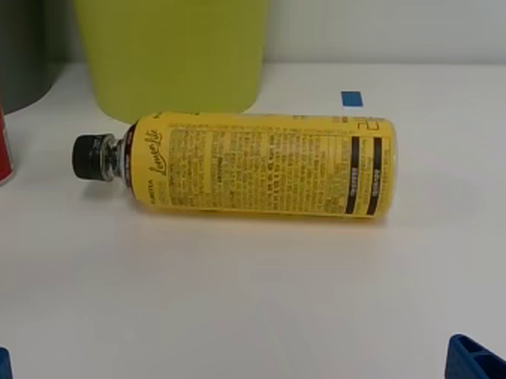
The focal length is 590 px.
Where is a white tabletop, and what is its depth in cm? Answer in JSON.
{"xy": [234, 336], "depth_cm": 29.9}
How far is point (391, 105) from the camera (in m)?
0.55
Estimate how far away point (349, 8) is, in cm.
62.8
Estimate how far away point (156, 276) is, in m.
0.34
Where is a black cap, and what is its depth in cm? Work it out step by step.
Position in the image: (92, 158)
Endpoints: (89, 135), (89, 179)
Apparent span = 179 − 135 = 44 px
True span ≈ 2.9 cm
Depth = focal length × true span / apparent span = 590 × 2.9 / 44 = 38.9 cm
